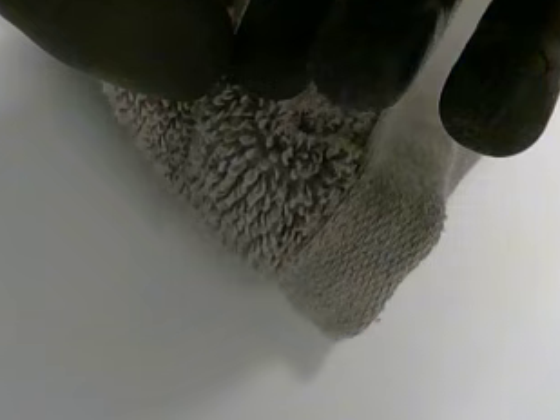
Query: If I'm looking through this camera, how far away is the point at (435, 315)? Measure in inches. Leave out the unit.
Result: 6.7
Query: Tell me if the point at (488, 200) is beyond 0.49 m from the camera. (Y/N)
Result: N.
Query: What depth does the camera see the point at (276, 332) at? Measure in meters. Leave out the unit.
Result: 0.148
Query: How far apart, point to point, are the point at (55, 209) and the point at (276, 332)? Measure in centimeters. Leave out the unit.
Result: 5.1
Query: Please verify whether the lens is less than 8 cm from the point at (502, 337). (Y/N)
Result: N.
